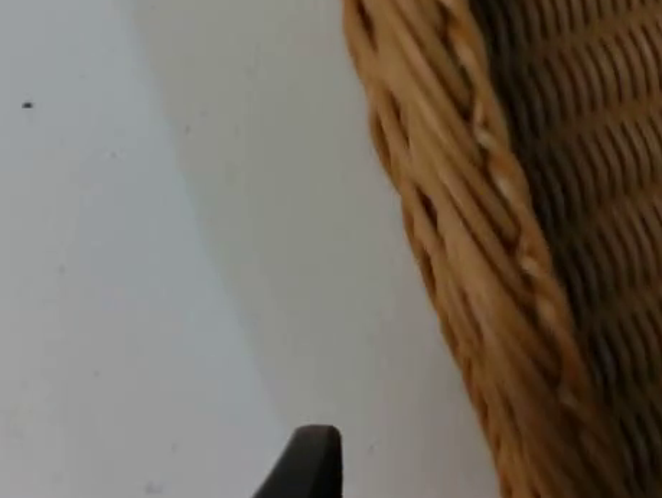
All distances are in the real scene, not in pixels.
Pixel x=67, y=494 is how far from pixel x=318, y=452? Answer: 10.5 cm
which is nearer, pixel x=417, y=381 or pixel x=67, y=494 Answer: Pixel x=67, y=494
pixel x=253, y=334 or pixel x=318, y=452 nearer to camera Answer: Pixel x=318, y=452
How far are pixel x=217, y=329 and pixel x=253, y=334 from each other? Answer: 0.9 cm
